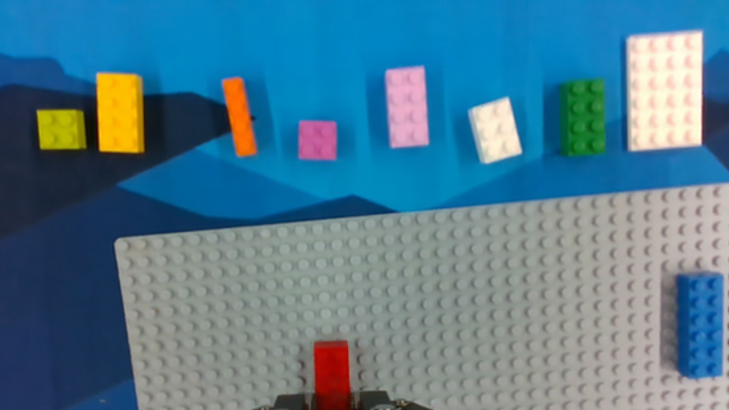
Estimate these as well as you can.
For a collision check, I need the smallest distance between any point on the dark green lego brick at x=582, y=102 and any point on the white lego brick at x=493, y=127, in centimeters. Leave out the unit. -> 1.8
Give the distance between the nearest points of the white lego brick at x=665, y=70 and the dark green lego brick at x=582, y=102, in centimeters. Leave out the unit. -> 1.4
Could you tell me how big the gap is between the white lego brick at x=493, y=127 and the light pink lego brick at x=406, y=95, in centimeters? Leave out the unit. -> 1.9
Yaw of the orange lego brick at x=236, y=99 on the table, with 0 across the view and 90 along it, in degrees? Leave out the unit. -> 80
